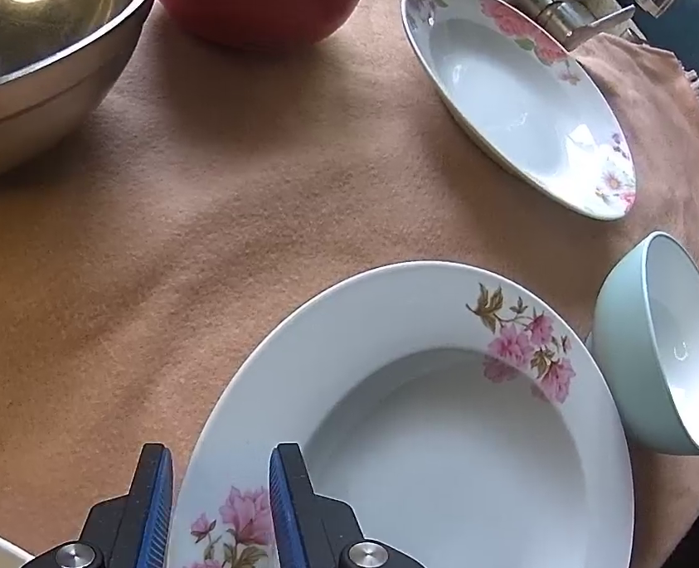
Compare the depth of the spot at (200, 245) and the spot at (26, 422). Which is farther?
the spot at (200, 245)
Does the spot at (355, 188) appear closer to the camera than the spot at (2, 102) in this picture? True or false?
false
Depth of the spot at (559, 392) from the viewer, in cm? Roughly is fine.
20 centimeters
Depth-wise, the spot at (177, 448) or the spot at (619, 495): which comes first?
the spot at (177, 448)
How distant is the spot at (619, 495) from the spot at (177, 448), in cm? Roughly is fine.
19 centimeters
